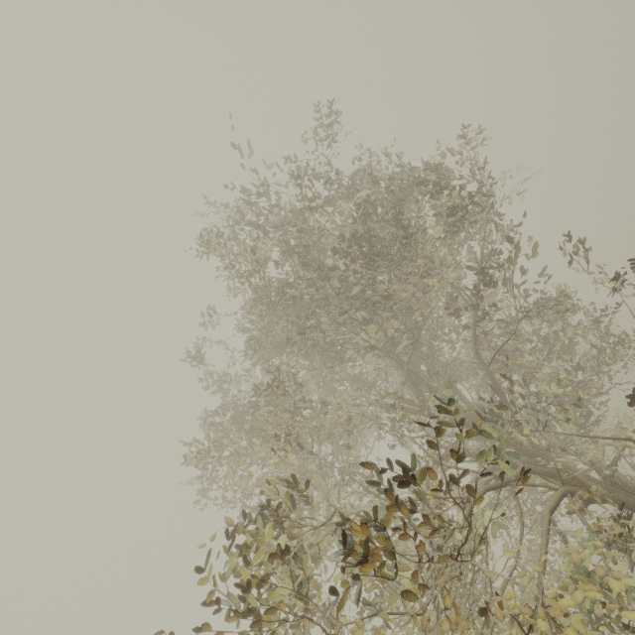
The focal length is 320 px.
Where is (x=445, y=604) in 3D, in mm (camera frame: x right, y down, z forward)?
(925, 2067, 2285)

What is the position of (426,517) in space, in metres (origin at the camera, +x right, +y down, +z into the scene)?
(0.86, 1.58, 2.51)

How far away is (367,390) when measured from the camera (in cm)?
895

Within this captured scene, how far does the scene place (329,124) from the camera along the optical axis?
7.01 meters

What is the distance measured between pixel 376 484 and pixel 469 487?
754 millimetres

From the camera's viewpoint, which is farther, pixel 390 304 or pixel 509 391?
pixel 390 304

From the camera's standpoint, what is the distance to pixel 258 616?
2863 mm

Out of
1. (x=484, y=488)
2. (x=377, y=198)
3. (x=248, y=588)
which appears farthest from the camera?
(x=377, y=198)

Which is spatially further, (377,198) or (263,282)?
(263,282)

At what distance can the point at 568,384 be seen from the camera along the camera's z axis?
4.50 meters

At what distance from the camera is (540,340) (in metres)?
8.41

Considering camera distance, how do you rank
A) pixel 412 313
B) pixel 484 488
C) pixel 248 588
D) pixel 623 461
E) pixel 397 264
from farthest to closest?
pixel 623 461, pixel 412 313, pixel 397 264, pixel 484 488, pixel 248 588

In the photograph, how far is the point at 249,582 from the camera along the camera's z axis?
260cm

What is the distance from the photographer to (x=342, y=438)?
882cm

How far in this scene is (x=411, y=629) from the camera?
327 cm

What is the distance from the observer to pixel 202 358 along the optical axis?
324 inches

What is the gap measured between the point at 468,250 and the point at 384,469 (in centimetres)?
822

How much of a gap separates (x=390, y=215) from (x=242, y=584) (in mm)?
5257

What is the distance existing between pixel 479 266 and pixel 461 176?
1.78 m

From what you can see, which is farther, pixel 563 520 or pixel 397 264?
pixel 563 520

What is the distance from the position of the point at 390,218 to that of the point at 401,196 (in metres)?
0.46

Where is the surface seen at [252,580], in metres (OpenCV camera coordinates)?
(-0.57, 2.30, 2.78)

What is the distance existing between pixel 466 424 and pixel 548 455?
1.59 metres
